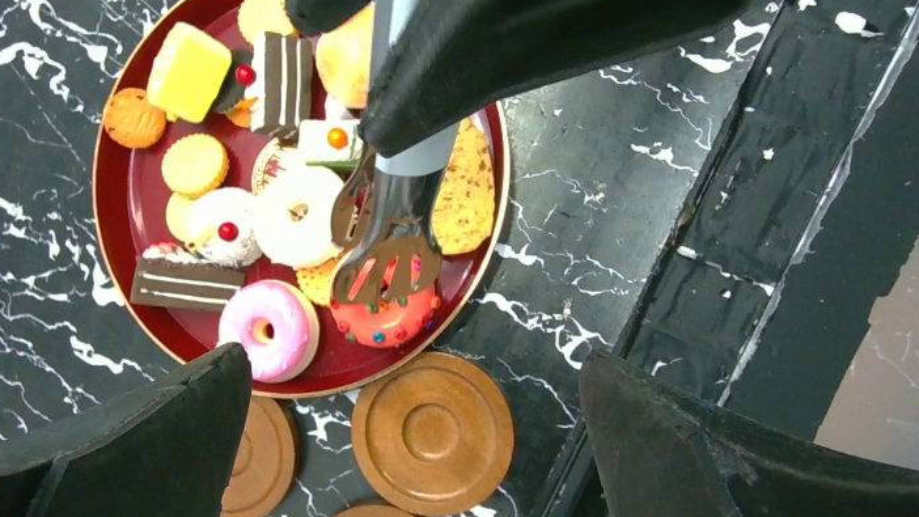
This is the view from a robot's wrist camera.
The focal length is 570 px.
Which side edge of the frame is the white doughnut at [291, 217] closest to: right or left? left
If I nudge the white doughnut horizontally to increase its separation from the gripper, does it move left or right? left
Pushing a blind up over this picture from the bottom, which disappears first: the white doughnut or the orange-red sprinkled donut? the orange-red sprinkled donut
